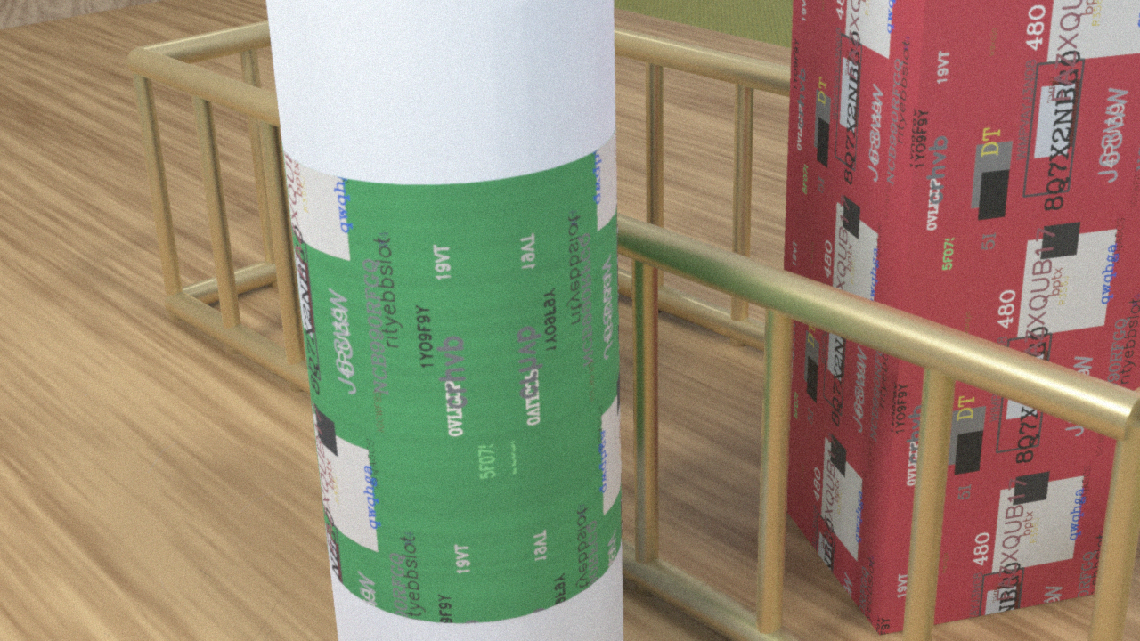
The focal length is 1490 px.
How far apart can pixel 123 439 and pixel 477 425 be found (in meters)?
0.237

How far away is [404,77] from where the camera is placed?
0.298 metres

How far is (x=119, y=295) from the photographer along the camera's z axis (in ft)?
2.103

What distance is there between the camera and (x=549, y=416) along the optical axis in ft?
1.106

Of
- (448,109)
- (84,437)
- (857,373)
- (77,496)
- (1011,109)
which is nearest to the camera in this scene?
(448,109)

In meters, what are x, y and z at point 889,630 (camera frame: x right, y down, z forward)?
(0.088, 0.085, 0.409)

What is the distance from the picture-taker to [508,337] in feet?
1.064

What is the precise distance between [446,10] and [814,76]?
14.2 cm

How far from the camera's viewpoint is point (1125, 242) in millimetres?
377

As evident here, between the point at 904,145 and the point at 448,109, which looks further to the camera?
the point at 904,145

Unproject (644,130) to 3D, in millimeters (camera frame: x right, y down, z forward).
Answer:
(42, -107, 834)

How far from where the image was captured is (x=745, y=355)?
1.872ft

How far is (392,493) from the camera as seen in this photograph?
342mm

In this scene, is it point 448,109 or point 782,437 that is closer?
point 448,109

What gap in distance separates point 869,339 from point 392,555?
0.398 ft

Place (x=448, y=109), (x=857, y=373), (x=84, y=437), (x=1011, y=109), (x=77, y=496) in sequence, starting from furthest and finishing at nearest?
(x=84, y=437), (x=77, y=496), (x=857, y=373), (x=1011, y=109), (x=448, y=109)

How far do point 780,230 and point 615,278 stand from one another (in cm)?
35.2

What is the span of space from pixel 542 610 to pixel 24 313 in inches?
14.04

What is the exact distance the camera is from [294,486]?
491mm

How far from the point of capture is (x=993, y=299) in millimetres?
373

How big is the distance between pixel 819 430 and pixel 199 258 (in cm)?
34.9

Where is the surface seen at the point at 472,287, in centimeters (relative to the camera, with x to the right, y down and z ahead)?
(-2.1, -0.7, 31.7)

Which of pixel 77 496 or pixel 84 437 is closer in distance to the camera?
pixel 77 496
